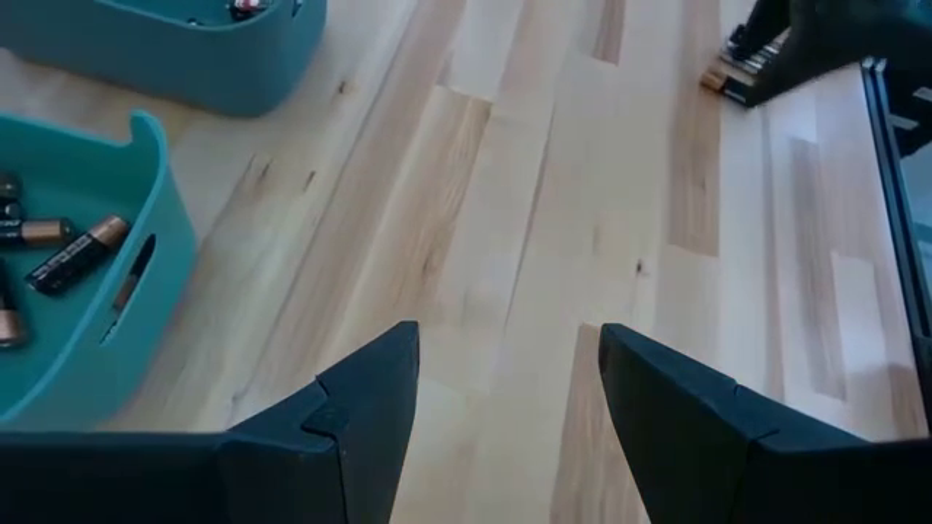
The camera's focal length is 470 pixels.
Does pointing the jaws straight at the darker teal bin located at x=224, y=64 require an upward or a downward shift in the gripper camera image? up
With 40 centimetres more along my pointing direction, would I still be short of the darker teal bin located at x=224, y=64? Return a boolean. false
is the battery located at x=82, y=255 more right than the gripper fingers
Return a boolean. false
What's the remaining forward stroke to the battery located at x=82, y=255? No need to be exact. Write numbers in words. twelve centimetres
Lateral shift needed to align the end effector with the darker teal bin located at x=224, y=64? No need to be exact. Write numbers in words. left by fourteen centimetres
